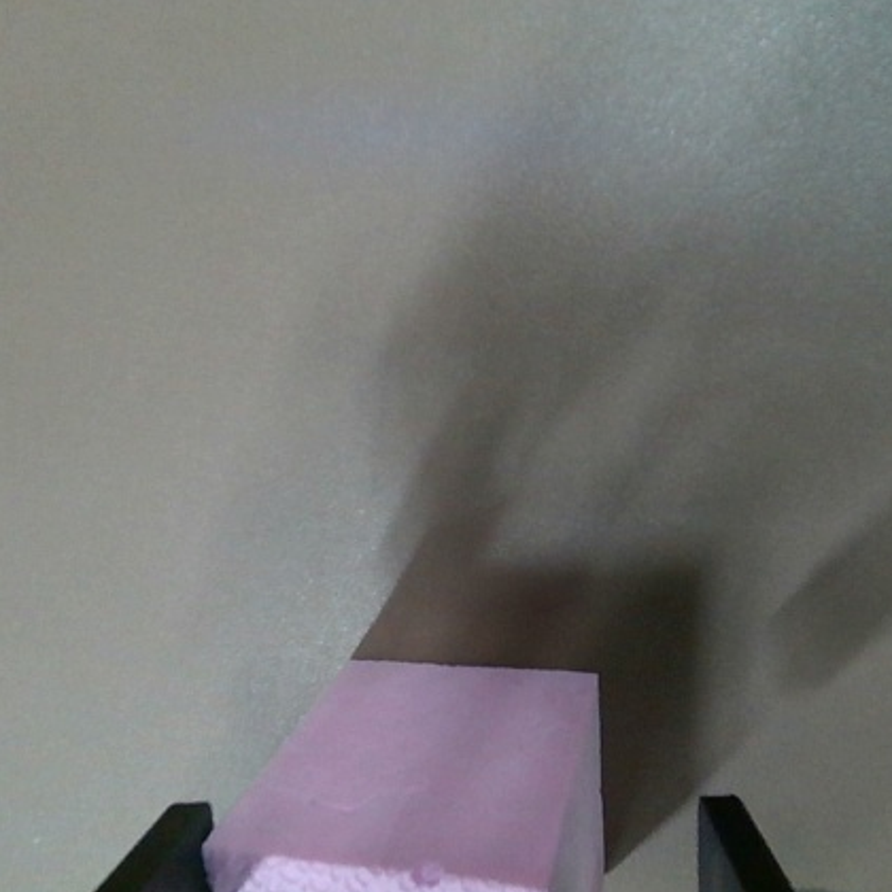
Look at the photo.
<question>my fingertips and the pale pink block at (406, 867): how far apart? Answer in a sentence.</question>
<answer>The gap from the gripper tips to the pale pink block at (406, 867) is around 3.3 cm.</answer>
